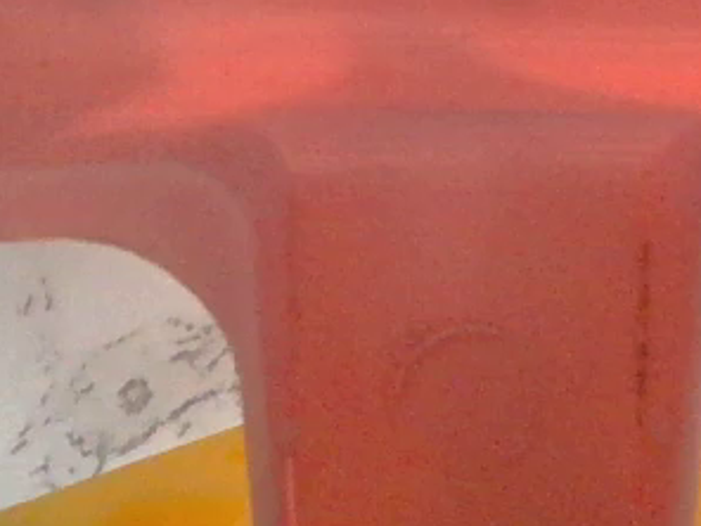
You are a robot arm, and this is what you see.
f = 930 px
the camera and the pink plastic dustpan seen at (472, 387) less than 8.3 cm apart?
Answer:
yes
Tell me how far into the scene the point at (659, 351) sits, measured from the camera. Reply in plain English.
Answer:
5.1 cm or so.
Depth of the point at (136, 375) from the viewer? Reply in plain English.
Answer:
Approximately 12.0 cm.
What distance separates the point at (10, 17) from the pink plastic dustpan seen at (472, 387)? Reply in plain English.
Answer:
5.6 cm
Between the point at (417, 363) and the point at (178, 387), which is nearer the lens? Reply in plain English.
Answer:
I'd say the point at (417, 363).
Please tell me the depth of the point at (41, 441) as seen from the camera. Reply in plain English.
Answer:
Its depth is about 12.7 cm.
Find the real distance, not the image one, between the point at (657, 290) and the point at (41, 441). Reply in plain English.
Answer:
That's roughly 9.7 cm.
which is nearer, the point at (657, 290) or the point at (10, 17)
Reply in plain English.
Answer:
The point at (657, 290) is closest.
